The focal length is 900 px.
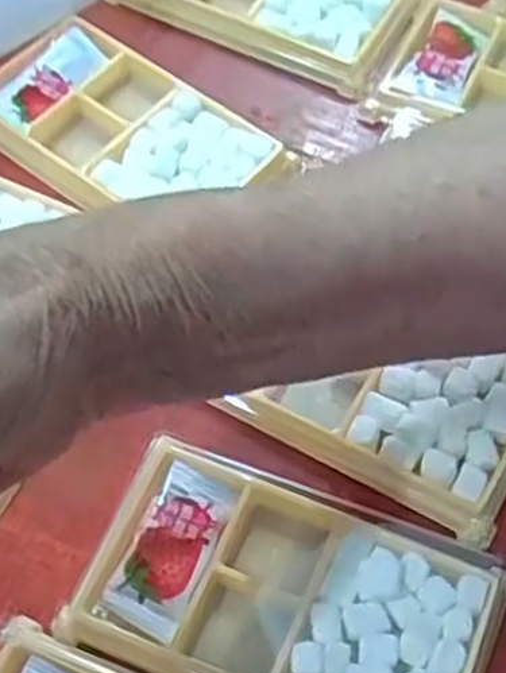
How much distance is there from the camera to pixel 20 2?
0.43 m

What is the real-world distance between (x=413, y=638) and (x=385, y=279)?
0.418 feet

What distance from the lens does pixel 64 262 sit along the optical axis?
0.19 meters

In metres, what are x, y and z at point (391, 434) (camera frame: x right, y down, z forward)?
(0.050, 0.036, 0.323)

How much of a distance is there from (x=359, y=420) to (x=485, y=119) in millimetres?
119

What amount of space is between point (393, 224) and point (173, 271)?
58 millimetres

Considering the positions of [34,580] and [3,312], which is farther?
[34,580]

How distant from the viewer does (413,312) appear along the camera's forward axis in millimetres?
244

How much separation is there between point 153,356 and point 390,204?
2.76 inches

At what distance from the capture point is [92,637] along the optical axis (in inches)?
11.44

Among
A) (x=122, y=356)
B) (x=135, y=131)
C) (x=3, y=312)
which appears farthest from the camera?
(x=135, y=131)

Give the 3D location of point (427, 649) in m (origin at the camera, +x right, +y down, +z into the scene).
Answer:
(0.057, 0.102, 0.282)

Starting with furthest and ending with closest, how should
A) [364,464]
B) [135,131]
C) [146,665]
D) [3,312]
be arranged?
[135,131] > [364,464] > [146,665] > [3,312]

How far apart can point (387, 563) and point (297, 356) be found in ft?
0.32

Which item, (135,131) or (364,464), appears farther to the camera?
(135,131)

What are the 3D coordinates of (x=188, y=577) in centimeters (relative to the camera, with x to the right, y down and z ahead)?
(-2.2, 8.2, 29.8)

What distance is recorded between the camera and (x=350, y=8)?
0.44m

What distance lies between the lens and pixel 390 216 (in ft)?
0.74

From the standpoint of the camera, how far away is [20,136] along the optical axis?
402 mm

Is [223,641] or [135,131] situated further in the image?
[135,131]

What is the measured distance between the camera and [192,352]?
0.22 meters

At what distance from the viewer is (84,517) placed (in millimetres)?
323

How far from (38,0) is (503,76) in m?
0.21
